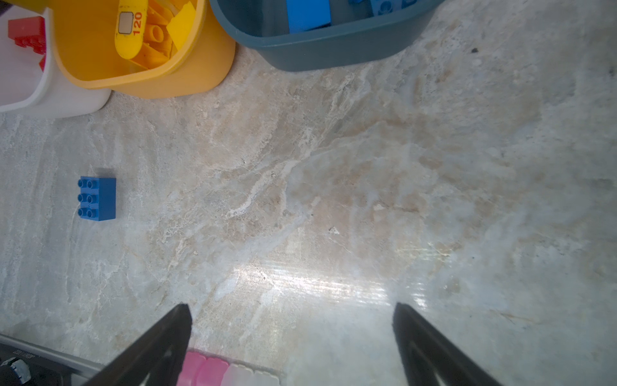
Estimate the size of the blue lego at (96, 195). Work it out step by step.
True size ≈ 4.7 cm
Edge pixels: (96, 177), (96, 220)
Apparent size = 220 − 177 = 43 px
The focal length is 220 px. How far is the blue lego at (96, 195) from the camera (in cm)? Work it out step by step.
Distance = focal length × true size ÷ apparent size = 220 × 4.7 ÷ 43 = 24.0 cm
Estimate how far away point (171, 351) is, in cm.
8.0
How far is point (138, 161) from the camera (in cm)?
25.7
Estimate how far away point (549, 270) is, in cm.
15.2
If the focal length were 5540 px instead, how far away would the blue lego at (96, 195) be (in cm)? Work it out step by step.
Distance = focal length × true size ÷ apparent size = 5540 × 4.7 ÷ 43 = 605.5 cm
